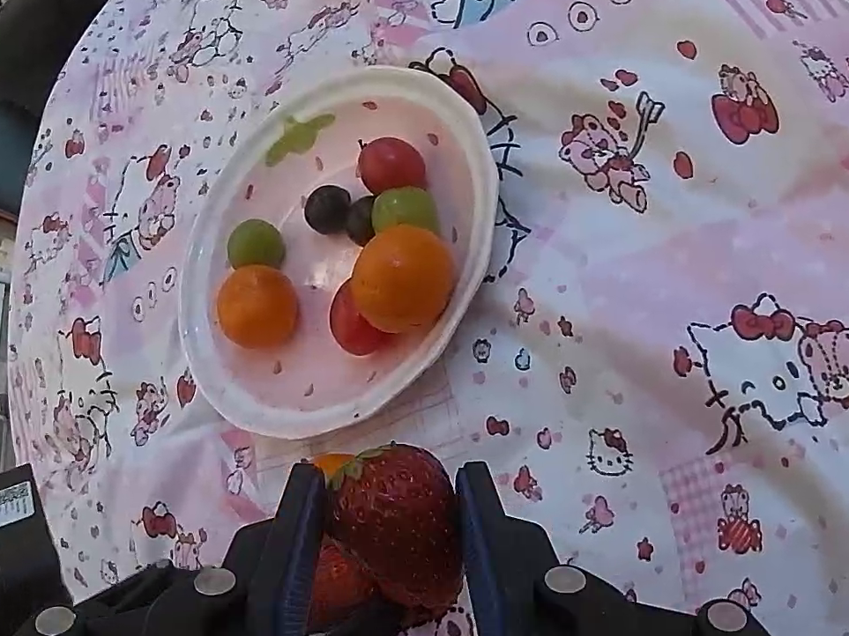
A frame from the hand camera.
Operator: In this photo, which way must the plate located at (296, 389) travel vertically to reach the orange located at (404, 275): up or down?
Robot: up
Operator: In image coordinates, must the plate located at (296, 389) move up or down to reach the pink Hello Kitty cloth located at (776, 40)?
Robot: up
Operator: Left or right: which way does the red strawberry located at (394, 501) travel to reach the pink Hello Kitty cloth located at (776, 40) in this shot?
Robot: right
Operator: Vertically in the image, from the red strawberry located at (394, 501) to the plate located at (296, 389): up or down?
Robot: up
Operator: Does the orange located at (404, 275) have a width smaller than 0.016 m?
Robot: nope
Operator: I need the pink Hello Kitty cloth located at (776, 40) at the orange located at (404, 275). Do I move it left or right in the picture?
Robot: left
